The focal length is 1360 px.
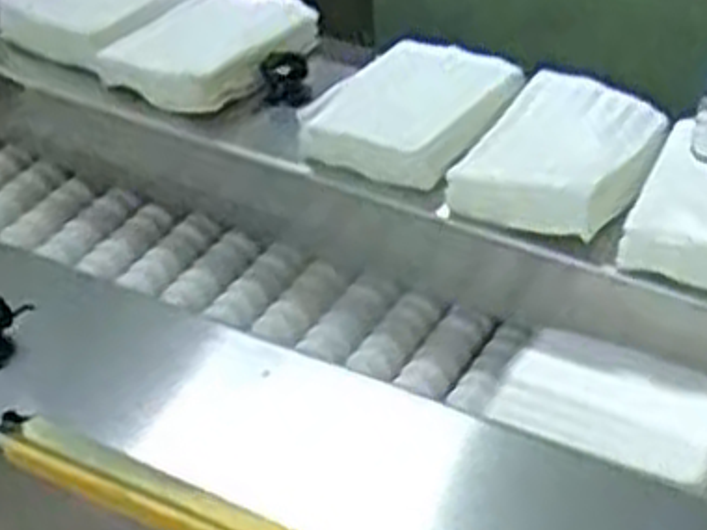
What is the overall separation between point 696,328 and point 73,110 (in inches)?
13.92

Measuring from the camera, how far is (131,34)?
73.8 centimetres

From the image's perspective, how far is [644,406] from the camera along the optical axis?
0.572 meters

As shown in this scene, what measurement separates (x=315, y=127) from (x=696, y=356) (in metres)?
0.210

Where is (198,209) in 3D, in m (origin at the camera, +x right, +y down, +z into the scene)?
(-0.084, -0.030, 0.745)

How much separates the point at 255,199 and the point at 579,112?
18.3 cm

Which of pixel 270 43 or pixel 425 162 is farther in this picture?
pixel 270 43

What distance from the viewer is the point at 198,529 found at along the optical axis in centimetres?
48.3

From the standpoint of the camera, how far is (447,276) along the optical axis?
2.239 feet

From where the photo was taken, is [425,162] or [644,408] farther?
[425,162]

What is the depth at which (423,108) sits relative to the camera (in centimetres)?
66.6

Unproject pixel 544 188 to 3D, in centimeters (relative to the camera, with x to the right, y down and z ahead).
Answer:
(8.4, -3.4, 59.7)

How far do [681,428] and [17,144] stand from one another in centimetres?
42.3

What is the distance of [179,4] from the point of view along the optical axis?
2.481ft

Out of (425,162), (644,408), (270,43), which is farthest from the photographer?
(270,43)

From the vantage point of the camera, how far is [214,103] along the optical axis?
0.703 meters

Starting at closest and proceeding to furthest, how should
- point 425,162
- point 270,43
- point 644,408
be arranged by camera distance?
1. point 644,408
2. point 425,162
3. point 270,43

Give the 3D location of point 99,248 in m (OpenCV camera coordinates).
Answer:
(-0.133, -0.009, 0.720)

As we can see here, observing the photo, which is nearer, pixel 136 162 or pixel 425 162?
pixel 425 162

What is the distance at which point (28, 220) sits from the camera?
750mm

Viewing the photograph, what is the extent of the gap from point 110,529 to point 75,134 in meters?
0.376

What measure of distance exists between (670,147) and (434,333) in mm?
143

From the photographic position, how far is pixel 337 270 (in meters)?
0.702
